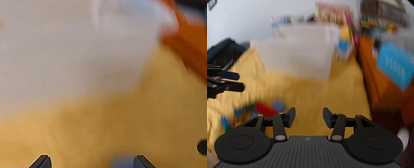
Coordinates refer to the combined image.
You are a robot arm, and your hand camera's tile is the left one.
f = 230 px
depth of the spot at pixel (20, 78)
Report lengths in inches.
9.9 in.
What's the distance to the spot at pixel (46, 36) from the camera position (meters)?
0.216 m.
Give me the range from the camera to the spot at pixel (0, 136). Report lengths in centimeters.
27.4 cm.
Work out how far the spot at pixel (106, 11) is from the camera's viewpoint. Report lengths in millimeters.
419 mm.
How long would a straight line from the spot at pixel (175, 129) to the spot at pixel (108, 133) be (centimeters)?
9.9 cm.
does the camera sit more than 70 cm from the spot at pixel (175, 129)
No.
